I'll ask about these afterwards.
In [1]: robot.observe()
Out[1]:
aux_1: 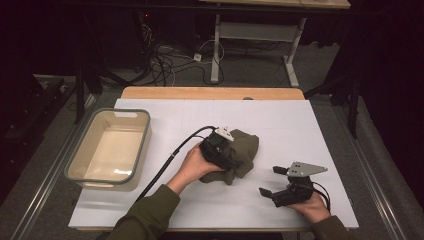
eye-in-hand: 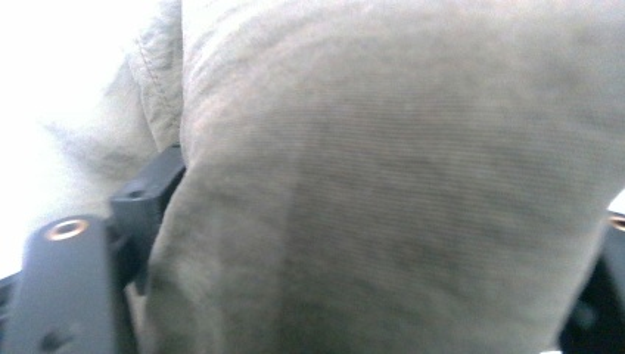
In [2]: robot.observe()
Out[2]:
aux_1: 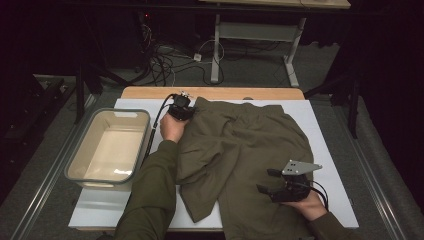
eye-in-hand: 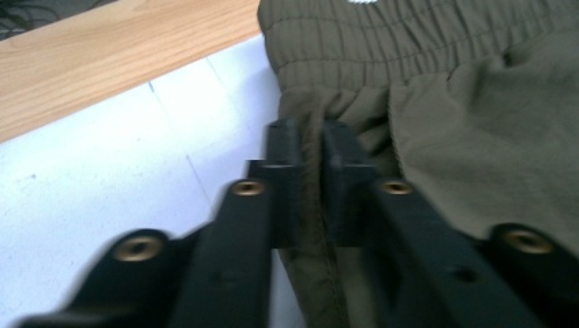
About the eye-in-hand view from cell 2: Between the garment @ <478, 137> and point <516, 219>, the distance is 4.0 cm.
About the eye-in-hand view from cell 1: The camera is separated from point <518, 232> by 5.3 cm.
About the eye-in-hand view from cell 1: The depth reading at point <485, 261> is 5.4 cm.
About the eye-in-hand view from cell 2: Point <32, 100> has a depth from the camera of 17.2 cm.
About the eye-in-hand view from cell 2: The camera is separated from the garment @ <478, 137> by 13.6 cm.
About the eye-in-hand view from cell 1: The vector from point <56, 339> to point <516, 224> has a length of 7.9 cm.
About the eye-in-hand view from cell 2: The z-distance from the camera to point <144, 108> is 14.6 cm.
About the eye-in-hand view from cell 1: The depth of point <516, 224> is 5.3 cm.
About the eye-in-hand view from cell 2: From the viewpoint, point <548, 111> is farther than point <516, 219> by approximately 2.5 cm.
